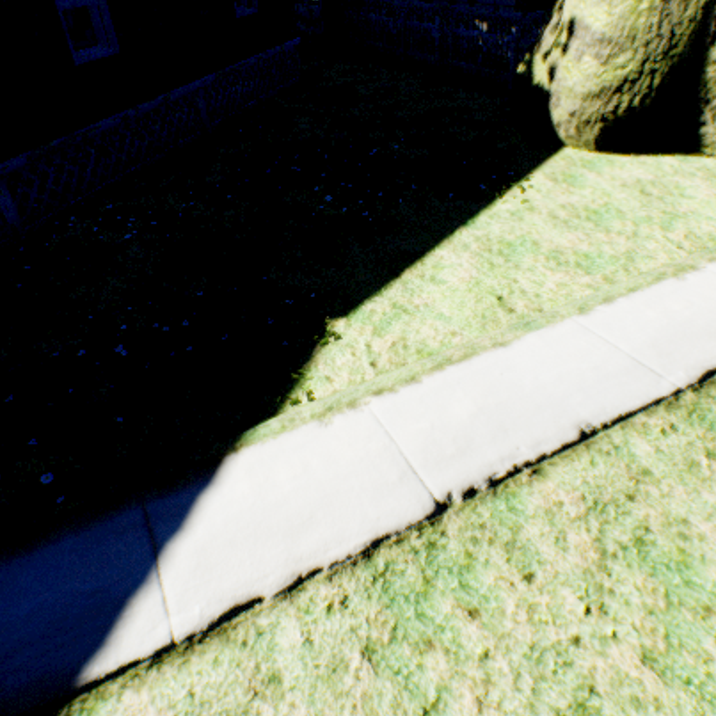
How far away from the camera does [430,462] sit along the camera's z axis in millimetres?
4187

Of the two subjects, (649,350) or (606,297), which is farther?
(606,297)

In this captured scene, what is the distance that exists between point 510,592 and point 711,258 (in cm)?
461

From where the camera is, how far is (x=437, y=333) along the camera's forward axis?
553cm

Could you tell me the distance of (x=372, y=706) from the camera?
3.03 meters

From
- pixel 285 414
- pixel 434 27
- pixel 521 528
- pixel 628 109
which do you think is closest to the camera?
pixel 521 528

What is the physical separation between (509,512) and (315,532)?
4.13 ft

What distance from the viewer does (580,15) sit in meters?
8.46

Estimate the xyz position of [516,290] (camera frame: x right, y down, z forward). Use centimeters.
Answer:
(169, -75, 602)

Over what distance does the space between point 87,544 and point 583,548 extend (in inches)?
124

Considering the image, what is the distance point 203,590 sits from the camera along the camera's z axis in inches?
141

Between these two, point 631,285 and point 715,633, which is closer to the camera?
point 715,633

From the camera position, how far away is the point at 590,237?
22.4 feet

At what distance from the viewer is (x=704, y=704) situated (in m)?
2.92

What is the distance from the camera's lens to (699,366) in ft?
15.6

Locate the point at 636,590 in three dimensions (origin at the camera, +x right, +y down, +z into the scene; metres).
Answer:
(1.57, 1.28, 3.36)

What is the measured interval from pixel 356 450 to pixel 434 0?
64.6 feet

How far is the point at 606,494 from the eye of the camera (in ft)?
12.7

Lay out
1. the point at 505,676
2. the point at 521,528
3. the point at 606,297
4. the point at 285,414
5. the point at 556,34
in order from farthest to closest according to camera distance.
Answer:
the point at 556,34 > the point at 606,297 > the point at 285,414 > the point at 521,528 > the point at 505,676

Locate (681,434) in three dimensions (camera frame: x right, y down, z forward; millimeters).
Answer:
(2344, 530, 4197)

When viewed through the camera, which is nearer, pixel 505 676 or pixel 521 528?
pixel 505 676

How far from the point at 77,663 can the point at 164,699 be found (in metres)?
0.57

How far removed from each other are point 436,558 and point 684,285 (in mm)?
4021
